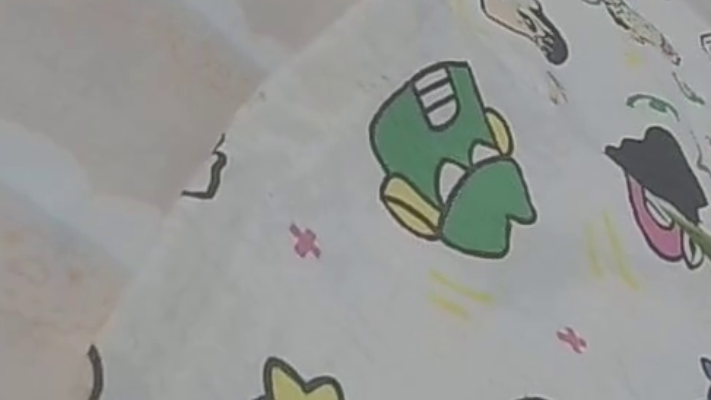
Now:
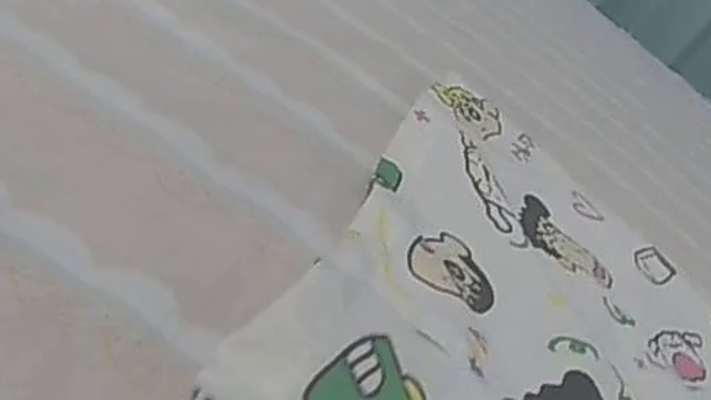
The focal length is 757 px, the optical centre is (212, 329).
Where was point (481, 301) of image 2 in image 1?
[555, 52]
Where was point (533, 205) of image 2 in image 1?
out of view
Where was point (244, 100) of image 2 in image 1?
out of view
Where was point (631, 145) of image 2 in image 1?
out of view
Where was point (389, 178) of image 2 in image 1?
out of view
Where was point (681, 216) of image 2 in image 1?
out of view
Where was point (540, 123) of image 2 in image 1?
out of view
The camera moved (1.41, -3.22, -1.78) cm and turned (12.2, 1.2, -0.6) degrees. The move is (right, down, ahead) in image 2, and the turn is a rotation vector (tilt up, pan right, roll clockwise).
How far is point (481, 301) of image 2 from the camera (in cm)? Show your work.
Same point in image 1: (555, 52)
Lens distortion: too large to triangulate
Estimated depth ≈ 26.1 cm
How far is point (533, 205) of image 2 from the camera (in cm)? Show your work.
Same point in image 1: out of view, so can't triangulate
Estimated depth ≈ 36.4 cm
